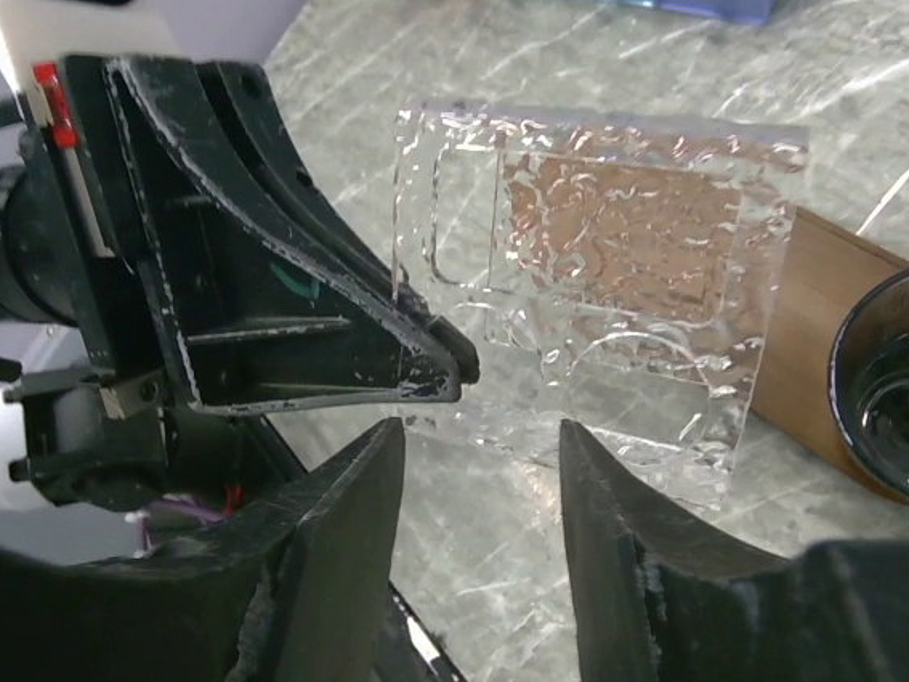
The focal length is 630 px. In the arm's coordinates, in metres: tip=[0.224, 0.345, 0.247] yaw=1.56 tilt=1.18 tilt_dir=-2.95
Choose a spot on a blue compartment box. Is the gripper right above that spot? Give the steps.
Blue compartment box: at (747, 5)
Going straight down, the gripper lands at: (541, 450)
Offset right in the image ≈ 0.065 m
Offset up in the image ≈ 0.277 m
Image right, in the arm's axes = (cos(yaw), sin(yaw)) = (cos(1.56), sin(1.56)) = (0.011, 1.000)
Image up, in the arm's axes = (-sin(yaw), cos(yaw)) = (-1.000, 0.011)
Move = offset right × image right + offset up × image up = 0.065 × (0.011, 1.000) + 0.277 × (-1.000, 0.011) = (-0.276, 0.068) m
Target = tip + move = (0.224, 0.345) + (-0.276, 0.068) = (-0.052, 0.413) m
Distance to move = √((-0.276)² + 0.068²) = 0.284 m
Lined up (within 0.02 m)? 0.284 ≥ 0.02, so no
